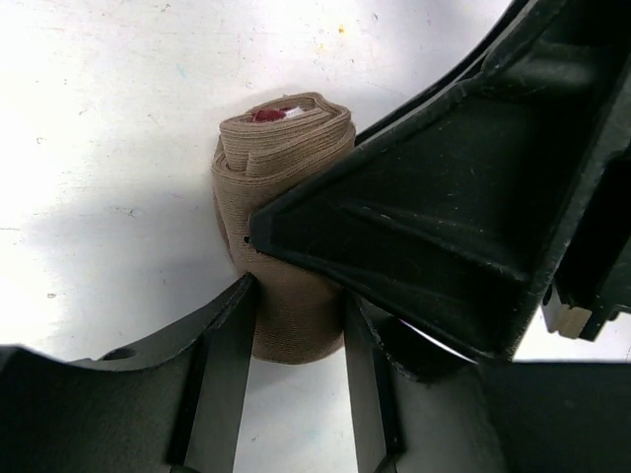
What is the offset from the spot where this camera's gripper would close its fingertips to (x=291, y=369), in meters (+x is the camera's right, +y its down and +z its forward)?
(-0.004, 0.040, 0.023)

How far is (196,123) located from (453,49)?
14.9cm

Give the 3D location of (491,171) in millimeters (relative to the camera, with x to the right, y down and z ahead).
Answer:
(39, -15, 84)

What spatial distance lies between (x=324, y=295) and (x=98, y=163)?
0.088 meters

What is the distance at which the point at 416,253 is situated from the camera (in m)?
0.100

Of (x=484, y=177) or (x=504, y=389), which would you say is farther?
(x=484, y=177)

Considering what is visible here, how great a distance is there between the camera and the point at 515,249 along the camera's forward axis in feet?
0.286

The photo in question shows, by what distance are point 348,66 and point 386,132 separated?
0.100 m

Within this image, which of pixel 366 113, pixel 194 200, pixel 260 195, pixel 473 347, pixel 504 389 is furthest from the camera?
pixel 366 113

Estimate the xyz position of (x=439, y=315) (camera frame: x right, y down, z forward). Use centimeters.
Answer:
(3.3, 2.0, 10.0)

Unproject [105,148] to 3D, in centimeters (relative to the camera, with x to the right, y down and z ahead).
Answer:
(-6.9, -3.0, 12.6)

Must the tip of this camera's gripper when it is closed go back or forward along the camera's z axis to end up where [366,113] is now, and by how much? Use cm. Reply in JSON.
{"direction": "forward", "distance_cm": 3.2}

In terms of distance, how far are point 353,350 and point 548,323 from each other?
0.050 metres

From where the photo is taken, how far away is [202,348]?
0.082m

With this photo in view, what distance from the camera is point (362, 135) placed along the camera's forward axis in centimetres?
13.1

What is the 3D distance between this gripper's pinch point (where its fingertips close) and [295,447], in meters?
0.084

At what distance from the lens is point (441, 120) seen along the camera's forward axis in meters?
0.082

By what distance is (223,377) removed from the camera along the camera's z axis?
9.8cm

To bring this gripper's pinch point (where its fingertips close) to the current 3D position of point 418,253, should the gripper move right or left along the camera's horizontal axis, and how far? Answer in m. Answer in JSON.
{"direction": "right", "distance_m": 0.033}

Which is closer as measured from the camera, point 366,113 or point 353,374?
point 353,374

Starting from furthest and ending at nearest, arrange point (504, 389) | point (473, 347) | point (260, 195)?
point (260, 195) > point (473, 347) > point (504, 389)

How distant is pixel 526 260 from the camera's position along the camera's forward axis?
0.273 feet

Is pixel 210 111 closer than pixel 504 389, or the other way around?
pixel 504 389

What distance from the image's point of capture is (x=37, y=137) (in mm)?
117

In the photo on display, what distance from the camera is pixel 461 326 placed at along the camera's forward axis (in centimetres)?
9.8

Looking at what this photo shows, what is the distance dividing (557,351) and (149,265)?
309 millimetres

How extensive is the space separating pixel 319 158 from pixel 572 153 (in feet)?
0.217
